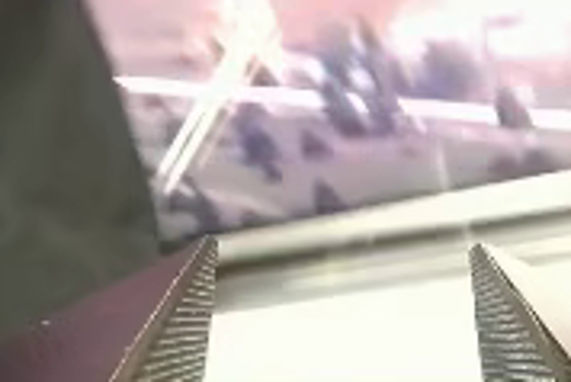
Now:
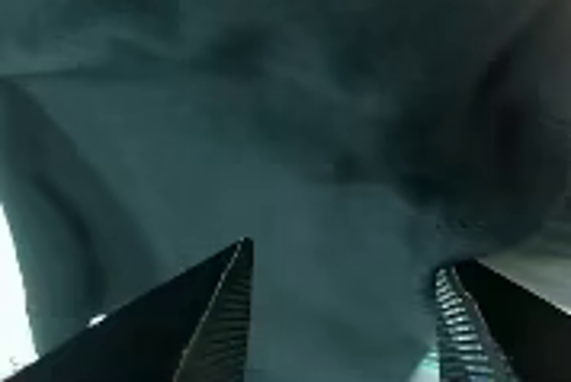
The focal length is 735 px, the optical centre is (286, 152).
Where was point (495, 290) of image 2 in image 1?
on the gripper
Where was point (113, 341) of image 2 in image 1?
on the gripper
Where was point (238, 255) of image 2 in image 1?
on the gripper
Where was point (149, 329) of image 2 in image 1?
on the gripper
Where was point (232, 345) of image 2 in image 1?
on the gripper
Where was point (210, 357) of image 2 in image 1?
on the gripper
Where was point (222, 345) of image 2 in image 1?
on the gripper
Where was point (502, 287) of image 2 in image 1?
on the gripper
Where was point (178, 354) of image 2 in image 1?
on the gripper
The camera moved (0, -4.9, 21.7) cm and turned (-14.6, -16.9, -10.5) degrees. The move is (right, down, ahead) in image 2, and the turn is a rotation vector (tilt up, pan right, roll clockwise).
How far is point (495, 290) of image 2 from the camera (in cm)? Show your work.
Same point in image 1: it moves with the camera, so can't triangulate
Depth ~ 13.4 cm
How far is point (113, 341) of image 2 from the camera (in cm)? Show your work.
Same point in image 1: it moves with the camera, so can't triangulate
Depth ~ 11.1 cm
